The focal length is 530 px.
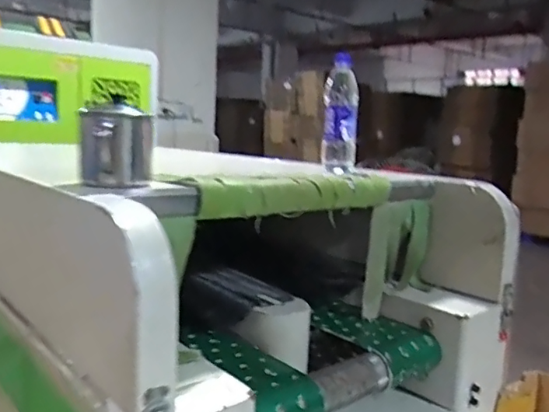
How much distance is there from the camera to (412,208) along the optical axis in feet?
3.135

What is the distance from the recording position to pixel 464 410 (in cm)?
90.5

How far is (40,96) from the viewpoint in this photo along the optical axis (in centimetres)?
199.1

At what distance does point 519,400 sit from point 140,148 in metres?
0.881

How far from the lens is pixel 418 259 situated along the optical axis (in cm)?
102.6

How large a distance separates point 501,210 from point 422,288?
21.3 centimetres

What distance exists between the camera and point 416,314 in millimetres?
912

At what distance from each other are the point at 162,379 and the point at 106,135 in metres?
0.271

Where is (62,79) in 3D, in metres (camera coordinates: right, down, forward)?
(-0.806, -0.481, 2.023)

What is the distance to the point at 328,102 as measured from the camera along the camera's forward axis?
105.9 centimetres

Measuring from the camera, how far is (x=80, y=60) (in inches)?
80.44

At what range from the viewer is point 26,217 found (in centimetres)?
130.0

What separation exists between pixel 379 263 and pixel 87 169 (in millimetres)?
534

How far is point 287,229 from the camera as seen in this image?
102.1 centimetres

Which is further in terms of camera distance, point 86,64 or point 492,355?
point 86,64

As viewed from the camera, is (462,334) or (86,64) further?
(86,64)

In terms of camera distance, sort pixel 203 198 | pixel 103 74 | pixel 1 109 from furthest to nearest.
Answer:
pixel 103 74 > pixel 1 109 > pixel 203 198

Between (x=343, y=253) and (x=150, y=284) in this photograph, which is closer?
(x=150, y=284)

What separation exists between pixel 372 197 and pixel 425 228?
208 mm

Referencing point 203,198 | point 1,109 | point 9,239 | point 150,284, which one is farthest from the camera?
point 1,109

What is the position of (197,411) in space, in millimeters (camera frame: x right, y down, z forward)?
(-78, 207, 537)

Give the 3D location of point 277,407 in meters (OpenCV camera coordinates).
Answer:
(0.003, 0.249, 0.658)

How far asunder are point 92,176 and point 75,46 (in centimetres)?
167.0
